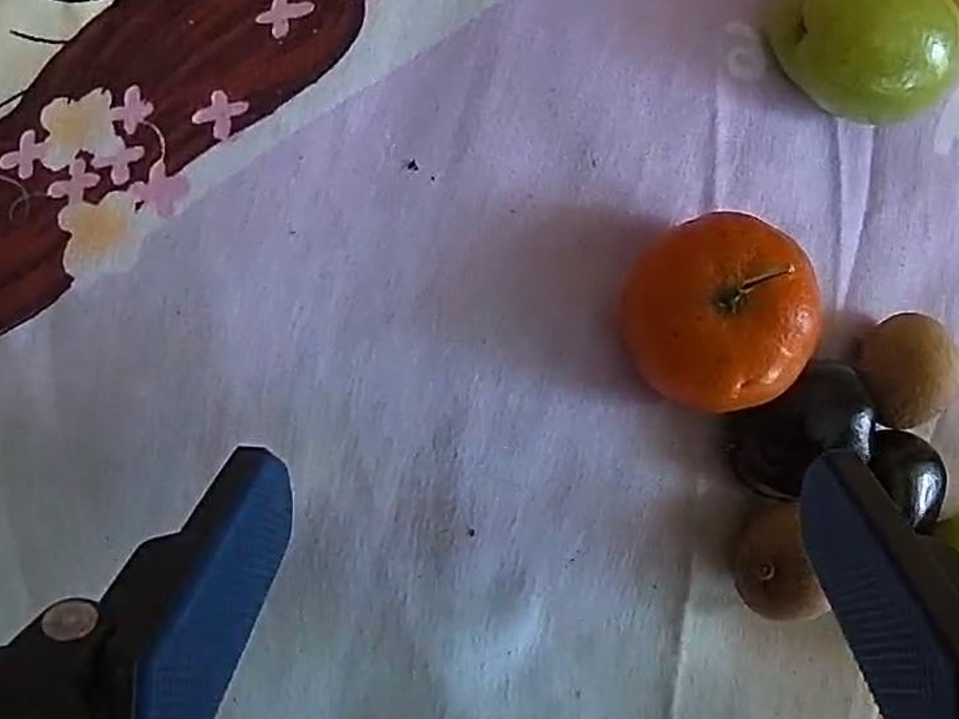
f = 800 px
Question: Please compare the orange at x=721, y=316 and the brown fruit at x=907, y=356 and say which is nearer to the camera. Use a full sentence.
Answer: In the comparison between the orange at x=721, y=316 and the brown fruit at x=907, y=356, the closer to the camera is the orange.

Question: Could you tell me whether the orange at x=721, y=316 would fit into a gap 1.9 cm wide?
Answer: no

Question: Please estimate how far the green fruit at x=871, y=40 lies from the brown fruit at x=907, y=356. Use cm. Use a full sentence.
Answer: A string stretched from the green fruit at x=871, y=40 to the brown fruit at x=907, y=356 would measure 6.8 cm.

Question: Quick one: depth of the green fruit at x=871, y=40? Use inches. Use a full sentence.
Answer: The camera is separated from the green fruit at x=871, y=40 by 6.0 in.

